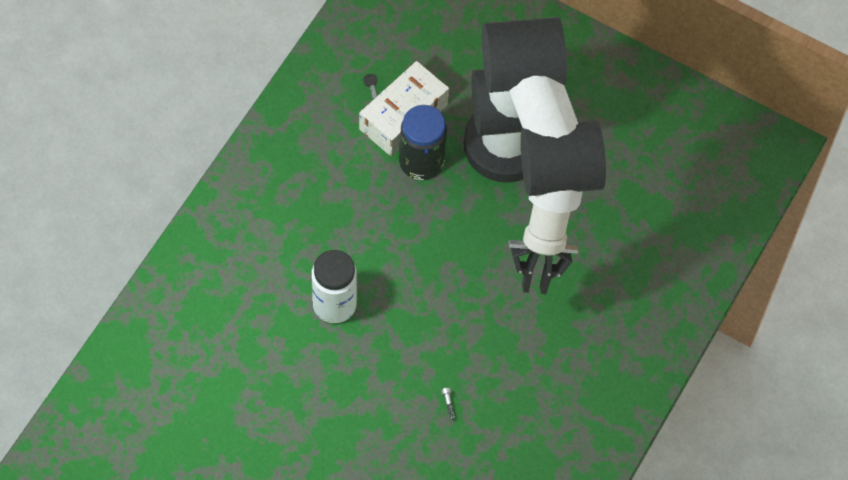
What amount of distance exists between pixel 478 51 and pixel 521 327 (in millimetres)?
492

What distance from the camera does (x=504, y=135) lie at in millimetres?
3641

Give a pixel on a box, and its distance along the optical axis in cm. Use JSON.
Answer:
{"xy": [398, 102], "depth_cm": 371.8}

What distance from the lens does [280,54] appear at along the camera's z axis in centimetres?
480.4

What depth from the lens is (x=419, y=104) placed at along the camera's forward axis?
371.7cm

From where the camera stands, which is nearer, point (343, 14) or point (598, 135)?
point (598, 135)

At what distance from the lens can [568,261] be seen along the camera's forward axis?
11.517ft

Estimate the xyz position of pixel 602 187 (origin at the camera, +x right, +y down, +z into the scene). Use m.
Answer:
(0.259, -0.076, 3.417)

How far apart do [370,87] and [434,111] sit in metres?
0.199

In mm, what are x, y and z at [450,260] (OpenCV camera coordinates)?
(41, 32, 3667)

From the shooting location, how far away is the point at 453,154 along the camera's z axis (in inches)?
147.51

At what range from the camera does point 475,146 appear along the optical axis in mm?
3714

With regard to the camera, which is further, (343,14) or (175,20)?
(175,20)

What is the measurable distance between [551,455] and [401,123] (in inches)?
22.17

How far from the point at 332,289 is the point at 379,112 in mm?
351

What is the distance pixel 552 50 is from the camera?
3.364 m

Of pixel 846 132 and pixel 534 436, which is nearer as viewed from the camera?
pixel 534 436

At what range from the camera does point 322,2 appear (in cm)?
485.9
